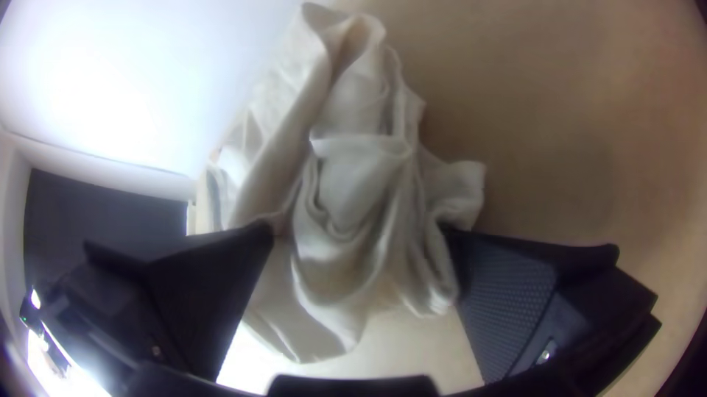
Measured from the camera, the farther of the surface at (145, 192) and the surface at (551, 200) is the surface at (145, 192).
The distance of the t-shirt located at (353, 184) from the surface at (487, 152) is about 7.0 centimeters.
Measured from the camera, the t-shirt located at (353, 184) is 8.2 centimeters away.
